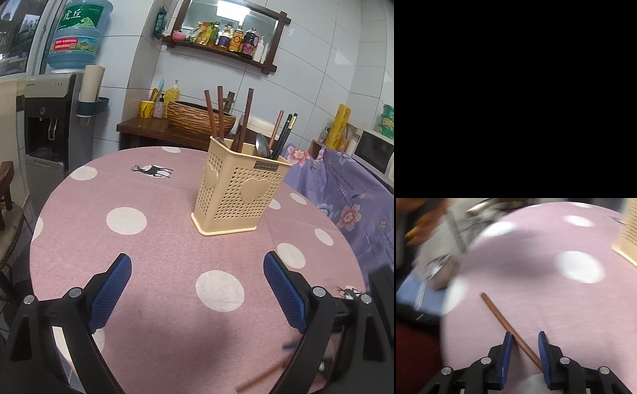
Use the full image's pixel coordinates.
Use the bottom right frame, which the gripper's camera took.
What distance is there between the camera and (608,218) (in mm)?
324

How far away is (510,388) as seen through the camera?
110mm

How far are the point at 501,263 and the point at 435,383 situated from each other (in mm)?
195

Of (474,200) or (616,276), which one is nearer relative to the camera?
(616,276)

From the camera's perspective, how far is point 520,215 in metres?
0.34

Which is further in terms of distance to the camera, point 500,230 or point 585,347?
point 500,230

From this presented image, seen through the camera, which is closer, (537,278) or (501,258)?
(537,278)

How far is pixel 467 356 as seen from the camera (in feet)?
0.44

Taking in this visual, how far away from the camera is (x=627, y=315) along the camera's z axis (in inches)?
5.33

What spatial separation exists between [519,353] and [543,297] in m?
0.08

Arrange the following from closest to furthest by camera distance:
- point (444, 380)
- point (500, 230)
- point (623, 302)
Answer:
point (444, 380) → point (623, 302) → point (500, 230)

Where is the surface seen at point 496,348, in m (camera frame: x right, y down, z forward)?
(-0.015, 0.039, 0.094)

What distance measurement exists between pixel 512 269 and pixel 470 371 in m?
0.16

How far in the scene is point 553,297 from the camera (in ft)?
0.55

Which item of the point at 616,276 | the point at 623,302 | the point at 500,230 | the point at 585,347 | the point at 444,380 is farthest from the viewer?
the point at 500,230

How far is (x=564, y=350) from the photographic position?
127 mm

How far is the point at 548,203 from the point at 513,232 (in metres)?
0.27

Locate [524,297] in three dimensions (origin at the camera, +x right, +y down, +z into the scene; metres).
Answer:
(0.011, 0.002, 0.171)

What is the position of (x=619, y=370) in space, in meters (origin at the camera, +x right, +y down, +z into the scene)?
(0.117, 0.085, 0.099)

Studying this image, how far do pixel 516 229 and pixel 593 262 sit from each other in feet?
0.61

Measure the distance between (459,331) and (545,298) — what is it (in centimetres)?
11.8

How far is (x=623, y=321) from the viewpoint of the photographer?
13.2 cm

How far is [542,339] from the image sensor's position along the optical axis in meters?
0.10
